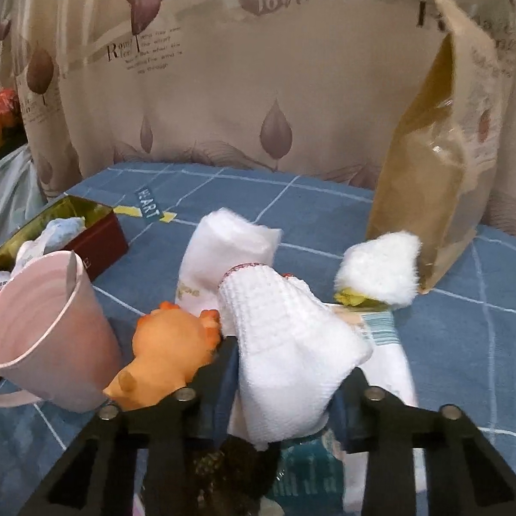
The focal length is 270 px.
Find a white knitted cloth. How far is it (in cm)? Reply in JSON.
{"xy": [299, 351], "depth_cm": 9.6}
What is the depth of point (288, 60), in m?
0.265
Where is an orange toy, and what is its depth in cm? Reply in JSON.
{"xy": [172, 341], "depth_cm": 13.3}
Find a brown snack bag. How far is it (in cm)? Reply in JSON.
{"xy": [435, 182], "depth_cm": 15.2}
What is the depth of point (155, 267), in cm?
23.8
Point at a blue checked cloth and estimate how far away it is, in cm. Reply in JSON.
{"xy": [478, 339], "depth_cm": 16.4}
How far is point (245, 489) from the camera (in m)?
0.091
